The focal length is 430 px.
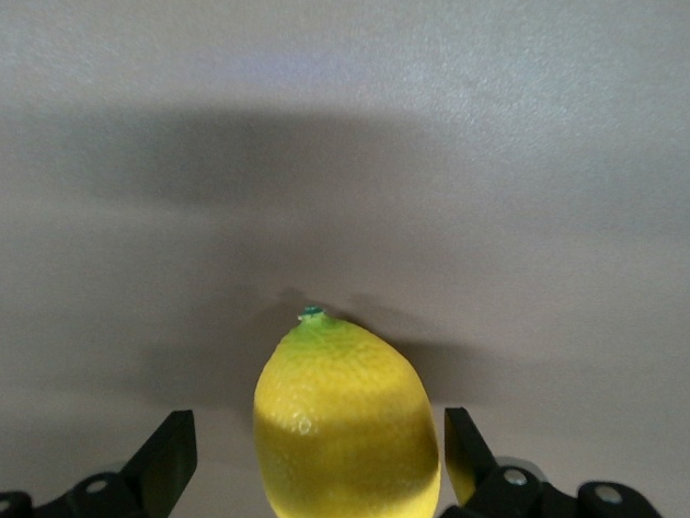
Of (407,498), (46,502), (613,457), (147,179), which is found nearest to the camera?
(407,498)

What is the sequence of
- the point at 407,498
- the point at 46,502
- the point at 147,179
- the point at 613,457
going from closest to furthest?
the point at 407,498 < the point at 147,179 < the point at 613,457 < the point at 46,502

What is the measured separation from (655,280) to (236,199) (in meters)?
0.16

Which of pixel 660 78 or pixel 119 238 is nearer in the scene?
pixel 660 78

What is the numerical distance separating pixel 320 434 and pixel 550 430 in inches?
4.34

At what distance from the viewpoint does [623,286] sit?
0.511ft

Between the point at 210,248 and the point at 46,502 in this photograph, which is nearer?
the point at 210,248

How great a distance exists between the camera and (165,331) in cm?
17.4

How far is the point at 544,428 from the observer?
7.03 inches

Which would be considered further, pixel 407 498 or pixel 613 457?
pixel 613 457

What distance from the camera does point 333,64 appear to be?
0.449 ft

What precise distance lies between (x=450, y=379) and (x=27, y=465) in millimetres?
203

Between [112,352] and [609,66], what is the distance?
21.3 cm

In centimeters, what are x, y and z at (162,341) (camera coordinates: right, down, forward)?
(-7.6, 3.4, 17.5)

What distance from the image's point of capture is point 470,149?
0.14 metres

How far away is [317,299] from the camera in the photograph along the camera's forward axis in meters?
0.17

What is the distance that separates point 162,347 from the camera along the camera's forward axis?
176 millimetres

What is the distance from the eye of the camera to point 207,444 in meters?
0.19

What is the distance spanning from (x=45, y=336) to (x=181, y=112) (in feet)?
0.37

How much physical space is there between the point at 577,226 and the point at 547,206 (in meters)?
0.01

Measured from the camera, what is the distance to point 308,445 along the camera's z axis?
0.420 feet

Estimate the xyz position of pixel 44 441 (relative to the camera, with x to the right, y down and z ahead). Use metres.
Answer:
(-0.140, 0.085, 0.196)

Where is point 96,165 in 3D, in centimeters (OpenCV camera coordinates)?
(-9.0, -3.4, 15.3)
